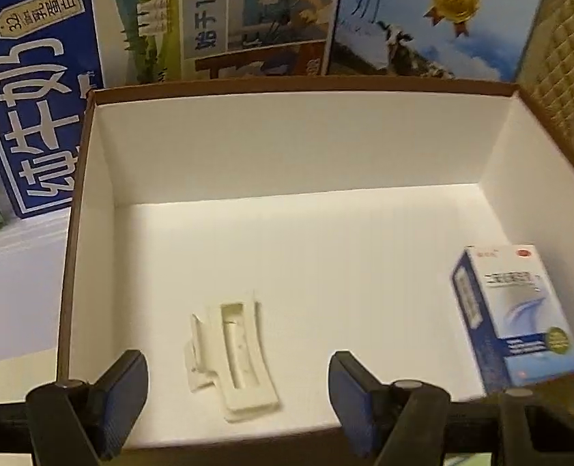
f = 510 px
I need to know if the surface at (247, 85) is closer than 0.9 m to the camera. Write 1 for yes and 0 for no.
1
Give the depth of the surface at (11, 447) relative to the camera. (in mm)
82
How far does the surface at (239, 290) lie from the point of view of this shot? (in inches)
14.5
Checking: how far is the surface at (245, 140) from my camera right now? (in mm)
379
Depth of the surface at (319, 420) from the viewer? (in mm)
309
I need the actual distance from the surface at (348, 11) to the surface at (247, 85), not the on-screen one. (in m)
0.185
